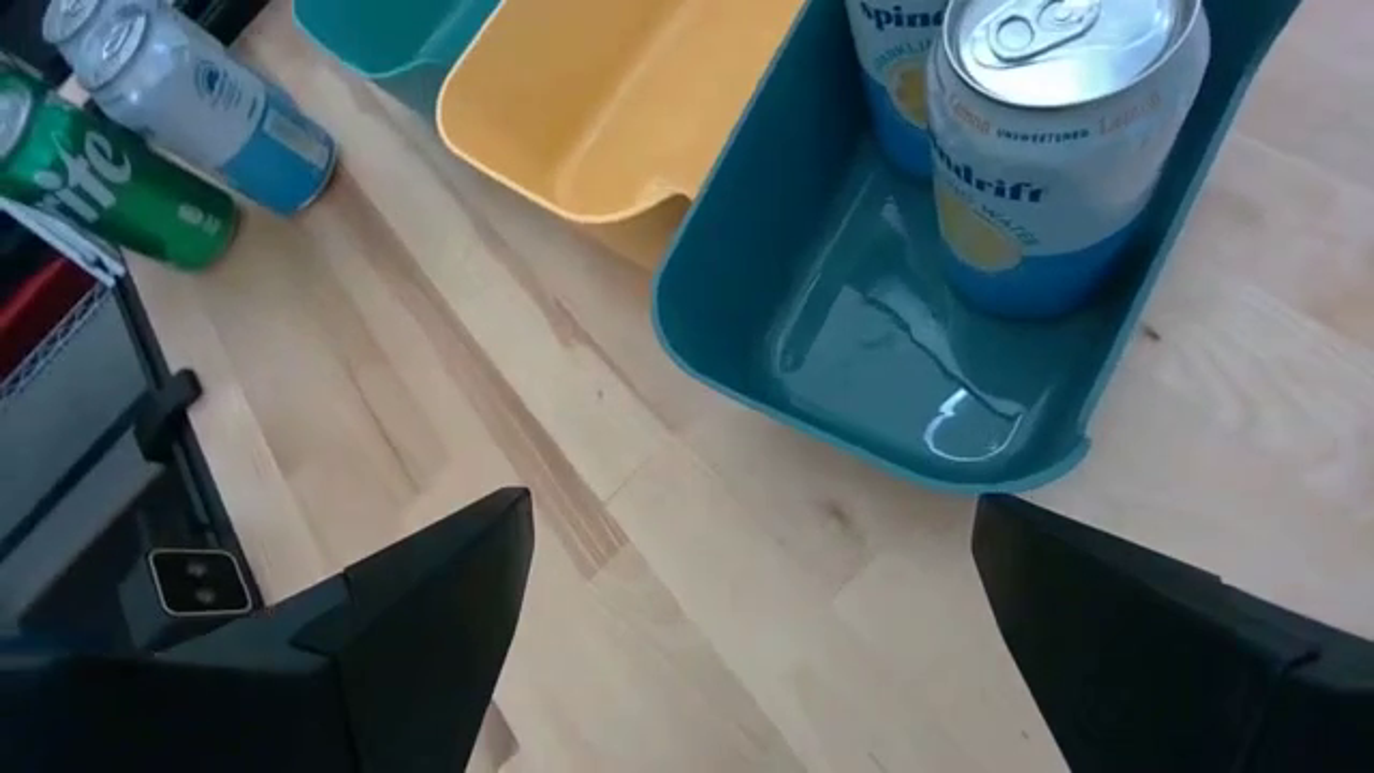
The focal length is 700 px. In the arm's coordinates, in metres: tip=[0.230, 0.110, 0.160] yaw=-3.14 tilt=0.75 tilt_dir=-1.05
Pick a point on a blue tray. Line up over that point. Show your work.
Blue tray: at (812, 318)
Going straight down, the gripper lands at: (910, 557)
Error right in the image: about -0.033 m
Error up in the image: about 0.100 m
Image right, in the arm's axes = (cos(yaw), sin(yaw)) = (cos(-3.14), sin(-3.14)) = (-1.000, -0.002)
Image up, in the arm's axes = (-sin(yaw), cos(yaw)) = (0.002, -1.000)
Move = error right * image right + error up * image up = -0.033 * (-1.000, -0.002) + 0.100 * (0.002, -1.000) = (0.033, -0.100) m
New position = tip + move = (0.230, 0.110) + (0.033, -0.100) = (0.263, 0.010) m
Length of the move = sqrt(0.033^2 + (-0.100)^2) = 0.105 m
Lined up before the move (within 0.02 m)? 0.105 >= 0.02, so no
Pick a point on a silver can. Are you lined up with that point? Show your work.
Silver can: at (159, 74)
Going straight down, the gripper lands at: (910, 557)
Error right in the image: about -0.345 m
Error up in the image: about 0.248 m
Image right, in the arm's axes = (cos(yaw), sin(yaw)) = (cos(-3.14), sin(-3.14)) = (-1.000, -0.002)
Image up, in the arm's axes = (-sin(yaw), cos(yaw)) = (0.002, -1.000)
Move = error right * image right + error up * image up = -0.345 * (-1.000, -0.002) + 0.248 * (0.002, -1.000) = (0.345, -0.247) m
New position = tip + move = (0.230, 0.110) + (0.345, -0.247) = (0.575, -0.137) m
Length of the move = sqrt(0.345^2 + (-0.247)^2) = 0.424 m
Lined up (within 0.02 m)? 0.424 >= 0.02, so no
